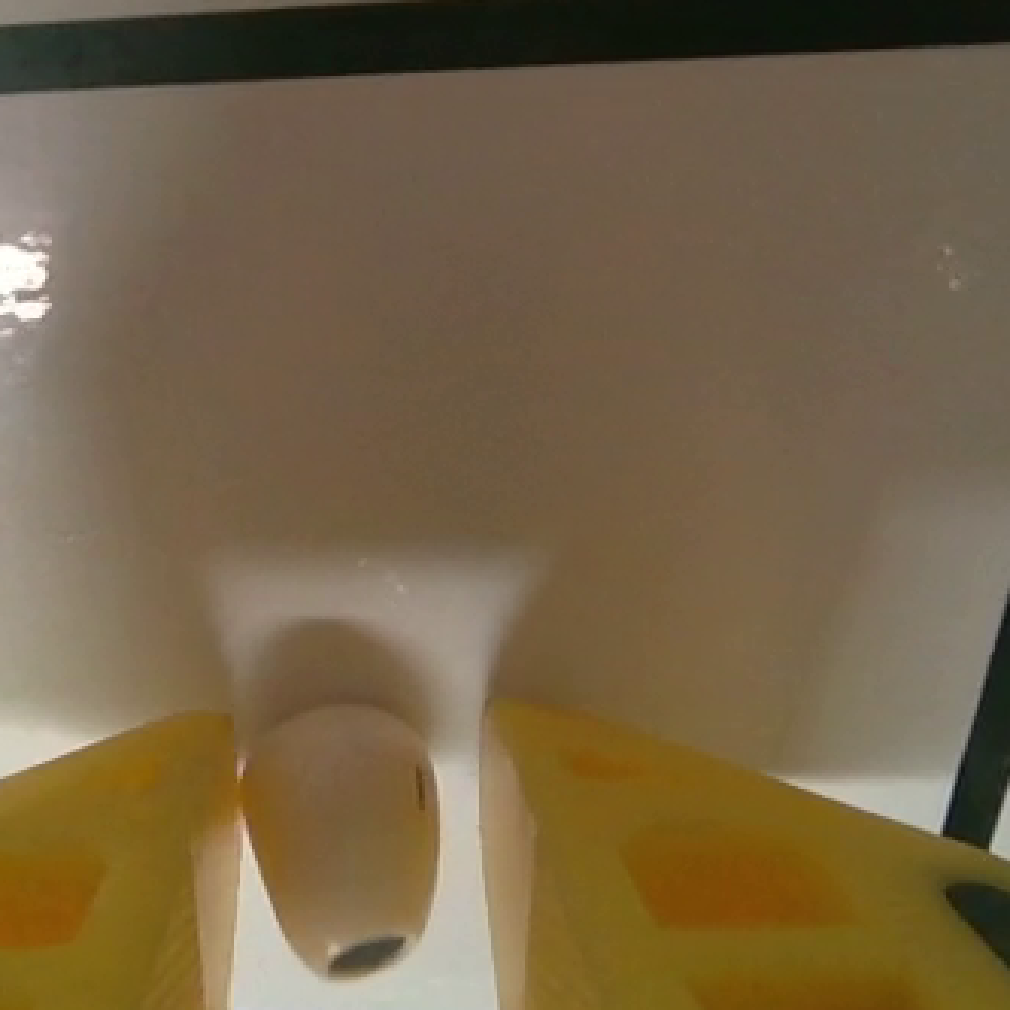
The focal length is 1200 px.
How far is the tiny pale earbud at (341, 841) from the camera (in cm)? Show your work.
Physical size ≈ 1.4 cm
Edge pixels: (253, 841), (435, 841)
Size in the image = 435 − 253 = 182 px
Distance from the camera = focal length × physical size ÷ size in the image = 1200 × 1.4 ÷ 182 = 9.2 cm
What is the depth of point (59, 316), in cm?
7.7
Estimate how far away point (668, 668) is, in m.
0.088
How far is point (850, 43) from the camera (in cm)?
6.2
